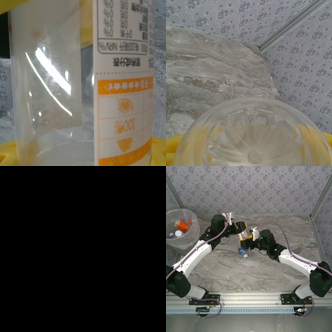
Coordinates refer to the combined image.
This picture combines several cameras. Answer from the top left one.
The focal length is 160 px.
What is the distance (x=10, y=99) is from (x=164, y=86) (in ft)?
1.857

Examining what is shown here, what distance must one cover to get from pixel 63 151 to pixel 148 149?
0.104 feet

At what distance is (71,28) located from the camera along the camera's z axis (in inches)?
2.15

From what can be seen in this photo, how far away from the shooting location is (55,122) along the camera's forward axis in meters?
0.061

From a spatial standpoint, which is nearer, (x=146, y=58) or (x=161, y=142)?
(x=146, y=58)

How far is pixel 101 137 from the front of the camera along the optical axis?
5.0 centimetres

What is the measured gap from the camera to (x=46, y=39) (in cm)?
5.7

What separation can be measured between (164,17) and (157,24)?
0.173ft

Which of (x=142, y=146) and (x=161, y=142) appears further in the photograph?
(x=161, y=142)

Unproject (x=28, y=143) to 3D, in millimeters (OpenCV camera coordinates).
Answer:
(-23, 25, 66)

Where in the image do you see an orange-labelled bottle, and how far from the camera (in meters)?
[122,86], 0.050 meters

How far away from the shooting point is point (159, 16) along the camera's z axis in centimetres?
56.5

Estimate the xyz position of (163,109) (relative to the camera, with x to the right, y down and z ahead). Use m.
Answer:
(0.170, 0.057, 0.335)

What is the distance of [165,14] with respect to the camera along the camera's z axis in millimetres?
541

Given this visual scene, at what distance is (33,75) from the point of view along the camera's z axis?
0.060 metres

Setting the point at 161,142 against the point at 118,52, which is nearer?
the point at 118,52

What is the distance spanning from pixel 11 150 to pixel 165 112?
1.083 ft

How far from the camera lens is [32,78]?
0.061 m
